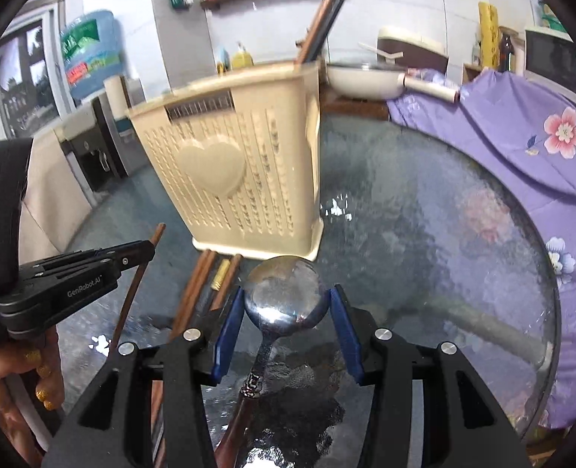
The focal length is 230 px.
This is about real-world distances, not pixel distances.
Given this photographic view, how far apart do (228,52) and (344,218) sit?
1.18 meters

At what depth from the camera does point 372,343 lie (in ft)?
0.24

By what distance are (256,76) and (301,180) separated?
0.234ft

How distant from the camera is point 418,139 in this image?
38.7 cm

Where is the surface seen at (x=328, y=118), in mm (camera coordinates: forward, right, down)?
(507, 100, -280)

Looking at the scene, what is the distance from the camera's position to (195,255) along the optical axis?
0.23 m

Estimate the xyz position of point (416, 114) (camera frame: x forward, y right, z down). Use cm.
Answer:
(54.9, 38.8, -35.7)

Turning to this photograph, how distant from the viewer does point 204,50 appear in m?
0.82

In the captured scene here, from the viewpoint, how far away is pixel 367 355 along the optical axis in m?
0.07

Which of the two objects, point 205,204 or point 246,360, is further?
point 205,204

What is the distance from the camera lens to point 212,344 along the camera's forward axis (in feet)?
0.24

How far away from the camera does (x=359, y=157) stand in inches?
13.57

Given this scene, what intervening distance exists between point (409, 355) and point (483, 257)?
201 mm

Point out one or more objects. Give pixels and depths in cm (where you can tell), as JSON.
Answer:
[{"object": "chopstick", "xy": [136, 281]}, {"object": "holder", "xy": [241, 169], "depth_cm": 14.6}, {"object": "purple flowered cloth", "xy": [511, 139]}, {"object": "metal spoon", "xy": [285, 292], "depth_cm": 11.4}]

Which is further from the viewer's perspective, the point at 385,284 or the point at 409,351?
the point at 385,284

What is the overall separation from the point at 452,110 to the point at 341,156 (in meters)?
0.46

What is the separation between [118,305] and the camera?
191 mm
